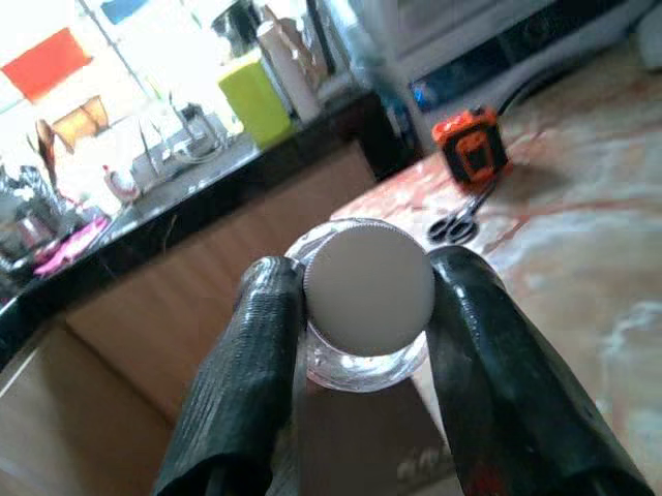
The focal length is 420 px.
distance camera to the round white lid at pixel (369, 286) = 90 mm
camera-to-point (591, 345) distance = 303 mm
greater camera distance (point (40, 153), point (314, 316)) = Point (40, 153)
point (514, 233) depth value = 449 mm
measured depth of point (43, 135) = 1335 mm
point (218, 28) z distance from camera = 1206 mm
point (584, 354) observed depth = 299 mm
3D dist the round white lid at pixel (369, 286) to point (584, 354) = 280 mm
